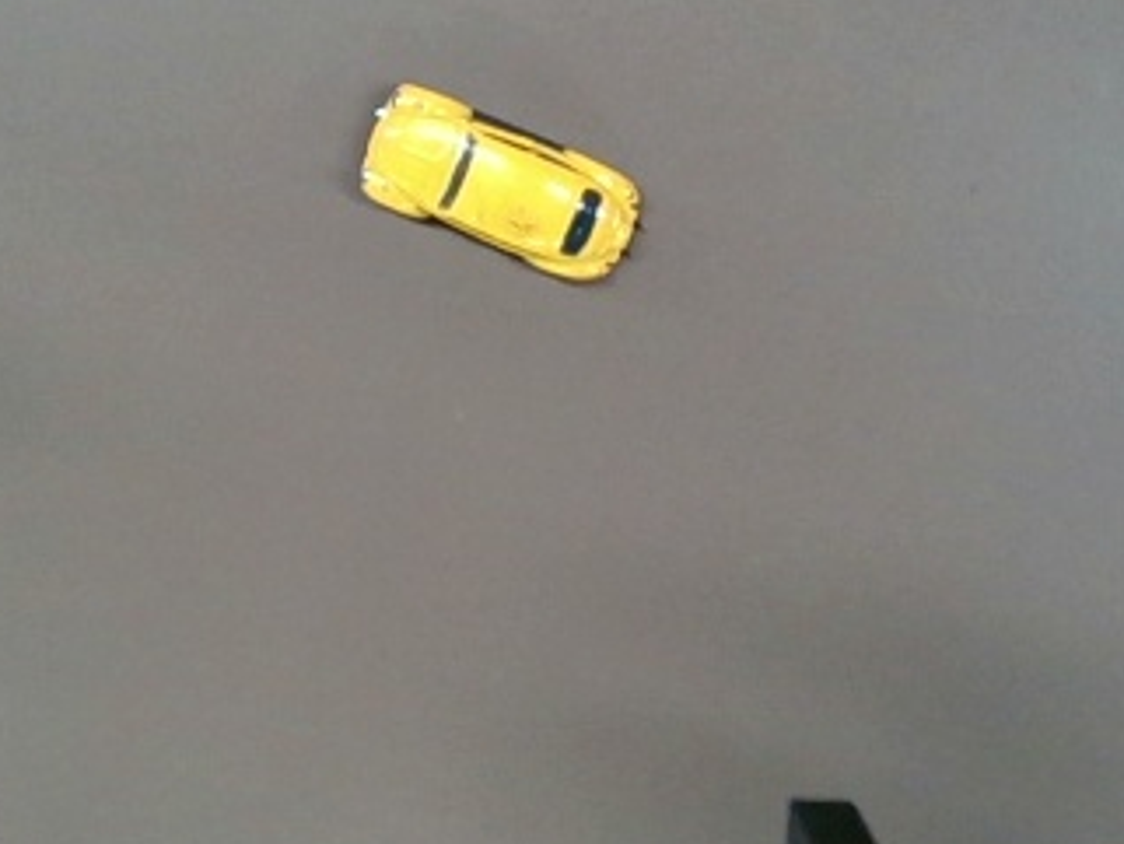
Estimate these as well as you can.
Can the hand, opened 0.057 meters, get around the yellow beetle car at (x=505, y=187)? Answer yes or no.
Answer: Yes.
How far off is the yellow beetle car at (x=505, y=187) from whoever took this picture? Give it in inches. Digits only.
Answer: 19.7
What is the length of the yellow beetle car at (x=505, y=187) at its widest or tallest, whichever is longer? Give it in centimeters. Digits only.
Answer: 10.6
